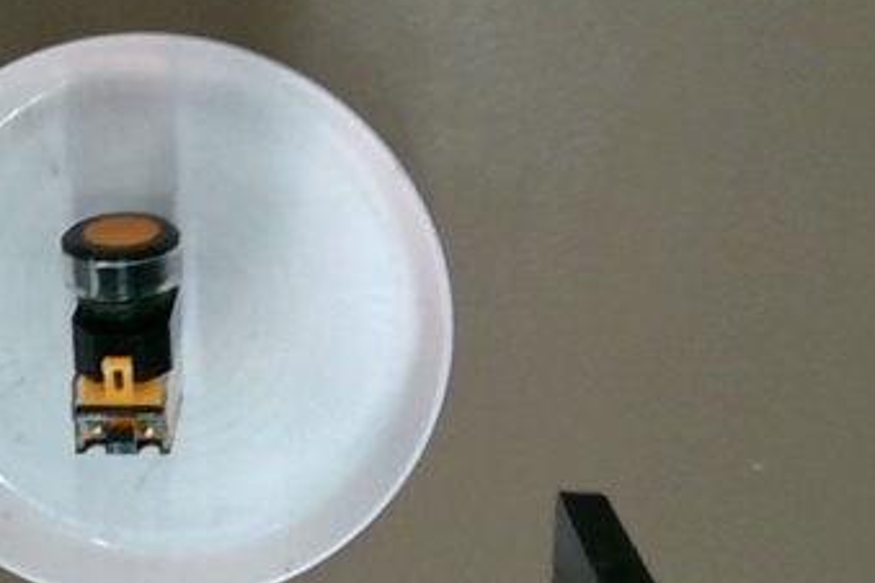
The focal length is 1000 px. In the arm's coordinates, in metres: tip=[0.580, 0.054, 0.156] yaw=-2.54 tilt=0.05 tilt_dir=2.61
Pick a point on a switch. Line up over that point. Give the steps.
Switch: pixel (120, 303)
Going straight down, the gripper lands at: (286, 260)
Offset right in the image: about -0.047 m
Offset up in the image: about -0.002 m
Image right, in the arm's axes = (cos(yaw), sin(yaw)) = (cos(-2.54), sin(-2.54)) = (-0.824, -0.566)
Image up, in the arm's axes = (-sin(yaw), cos(yaw)) = (0.566, -0.824)
Move = offset right * image right + offset up * image up = -0.047 * (-0.824, -0.566) + (-0.002) * (0.566, -0.824) = (0.038, 0.028) m
Goal = tip + move = (0.580, 0.054) + (0.038, 0.028) = (0.618, 0.082) m
Distance to move = sqrt(0.038^2 + 0.028^2) = 0.047 m
Lined up to begin with (within 0.02 m)? 0.047 >= 0.02, so no
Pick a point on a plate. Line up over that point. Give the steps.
Plate: pixel (308, 303)
Going straight down, the gripper lands at: (286, 260)
Offset right in the image: about 0.007 m
Offset up in the image: about -0.013 m
Image right, in the arm's axes = (cos(yaw), sin(yaw)) = (cos(-2.54), sin(-2.54)) = (-0.824, -0.566)
Image up, in the arm's axes = (-sin(yaw), cos(yaw)) = (0.566, -0.824)
Move = offset right * image right + offset up * image up = 0.007 * (-0.824, -0.566) + (-0.013) * (0.566, -0.824) = (-0.013, 0.007) m
Goal = tip + move = (0.580, 0.054) + (-0.013, 0.007) = (0.567, 0.061) m
Distance to move = sqrt((-0.013)^2 + 0.007^2) = 0.015 m
Lined up to begin with (within 0.02 m)? 0.015 < 0.02, so yes
